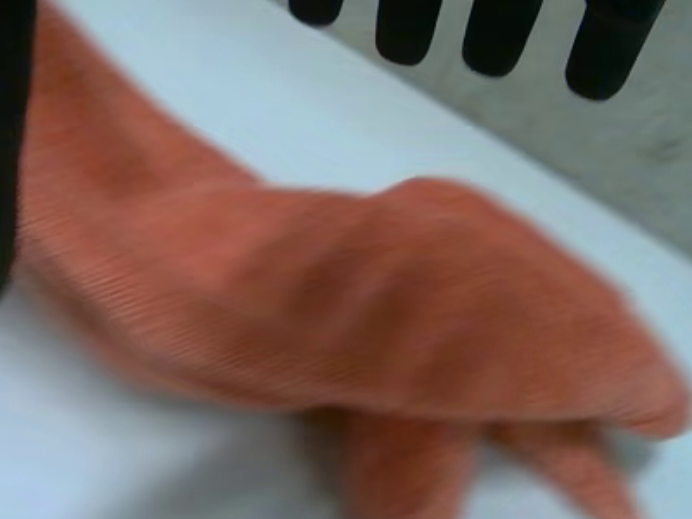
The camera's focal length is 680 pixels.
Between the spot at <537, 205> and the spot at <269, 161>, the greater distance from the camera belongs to the spot at <537, 205>.
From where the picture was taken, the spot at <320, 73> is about 64.4 centimeters away.
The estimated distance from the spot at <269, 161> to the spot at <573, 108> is 34.4 centimeters.
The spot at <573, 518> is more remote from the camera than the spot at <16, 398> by 6.5 centimeters.
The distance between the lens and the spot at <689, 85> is 60.2 centimeters.
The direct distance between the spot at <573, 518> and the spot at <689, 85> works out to 44.6 centimeters.
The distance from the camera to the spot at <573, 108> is 65.8 centimeters.
